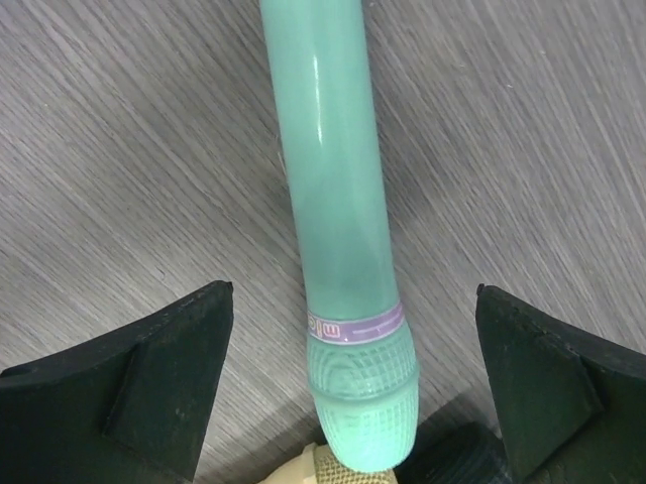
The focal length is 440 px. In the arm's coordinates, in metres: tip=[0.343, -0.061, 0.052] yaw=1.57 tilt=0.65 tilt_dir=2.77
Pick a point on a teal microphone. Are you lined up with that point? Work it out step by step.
Teal microphone: pixel (336, 202)
Where the gripper would land if it went straight down: (351, 294)
Error right in the picture ≈ -0.004 m
Error up in the picture ≈ 0.032 m
Picture right, in the arm's axes = (cos(yaw), sin(yaw)) = (cos(1.57), sin(1.57)) = (0.001, 1.000)
Picture up, in the arm's axes = (-sin(yaw), cos(yaw)) = (-1.000, 0.001)
Move = error right * picture right + error up * picture up = -0.004 * (0.001, 1.000) + 0.032 * (-1.000, 0.001) = (-0.032, -0.004) m
Goal = tip + move = (0.343, -0.061) + (-0.032, -0.004) = (0.311, -0.065) m
Distance to move = sqrt((-0.032)^2 + (-0.004)^2) = 0.032 m
Lined up (within 0.02 m)? 0.032 >= 0.02, so no
